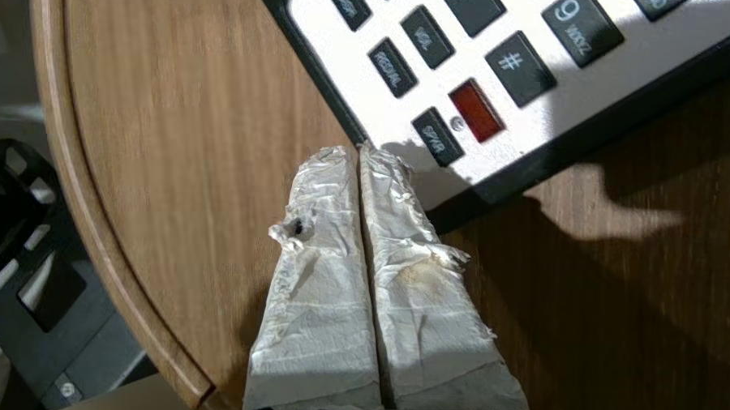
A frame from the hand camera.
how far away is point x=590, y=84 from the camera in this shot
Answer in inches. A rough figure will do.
5 in.
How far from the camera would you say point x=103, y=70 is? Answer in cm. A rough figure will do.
24 cm.
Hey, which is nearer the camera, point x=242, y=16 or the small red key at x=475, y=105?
The small red key at x=475, y=105.
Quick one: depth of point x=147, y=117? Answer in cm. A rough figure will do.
23 cm.
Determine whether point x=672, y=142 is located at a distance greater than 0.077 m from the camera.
Yes.
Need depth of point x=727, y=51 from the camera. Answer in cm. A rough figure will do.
10 cm.
